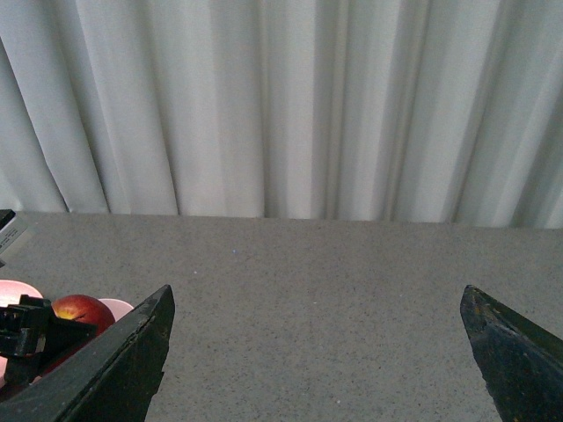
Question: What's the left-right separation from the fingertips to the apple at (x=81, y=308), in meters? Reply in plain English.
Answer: For the fingers to line up with the apple at (x=81, y=308), the hand should shift 0.208 meters to the left.

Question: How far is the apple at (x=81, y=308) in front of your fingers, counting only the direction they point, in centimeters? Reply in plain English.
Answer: The approach-axis offset between the TCP and the apple at (x=81, y=308) is 17.6 centimeters.

